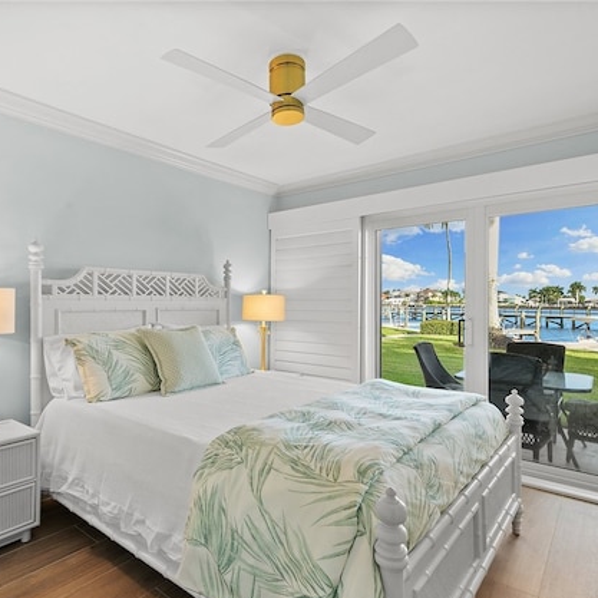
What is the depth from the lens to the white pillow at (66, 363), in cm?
273.6
